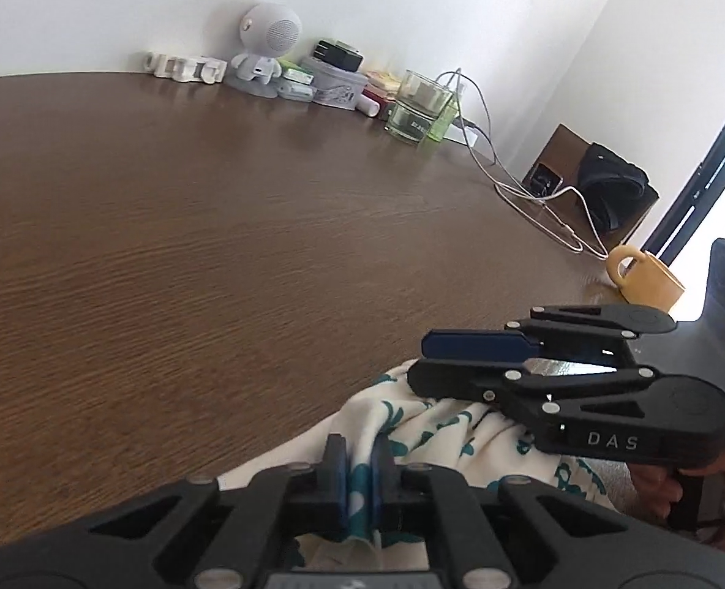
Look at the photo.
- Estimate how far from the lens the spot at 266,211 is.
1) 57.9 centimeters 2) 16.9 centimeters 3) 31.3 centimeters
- 3
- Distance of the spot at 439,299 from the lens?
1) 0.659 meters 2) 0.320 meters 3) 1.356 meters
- 2
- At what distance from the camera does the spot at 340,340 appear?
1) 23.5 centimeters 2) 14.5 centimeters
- 1
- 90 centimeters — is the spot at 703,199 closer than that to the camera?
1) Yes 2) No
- 2
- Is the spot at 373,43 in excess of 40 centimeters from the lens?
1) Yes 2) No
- 1
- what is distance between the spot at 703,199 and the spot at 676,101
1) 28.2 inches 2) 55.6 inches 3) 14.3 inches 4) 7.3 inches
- 3
